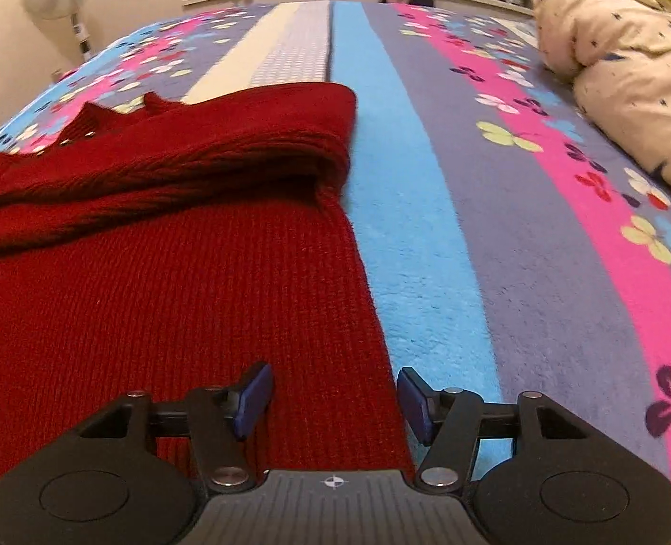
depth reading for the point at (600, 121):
41 centimetres
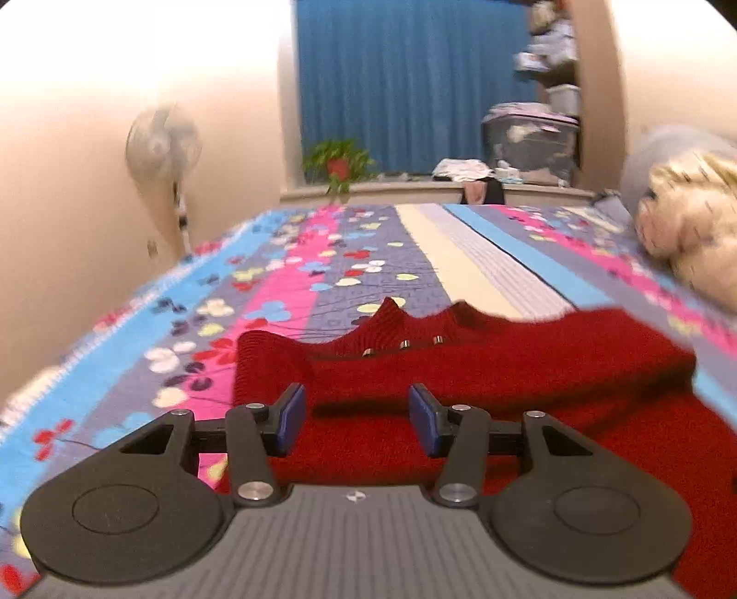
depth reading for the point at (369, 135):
226 centimetres
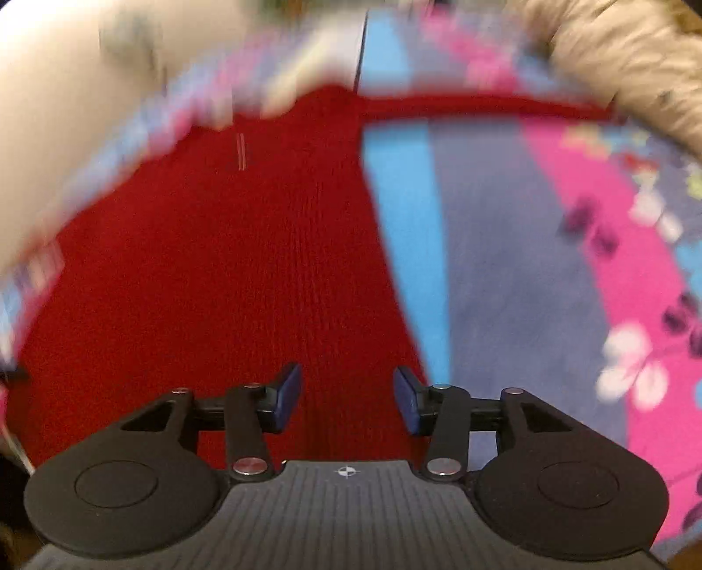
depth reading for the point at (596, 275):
19 centimetres
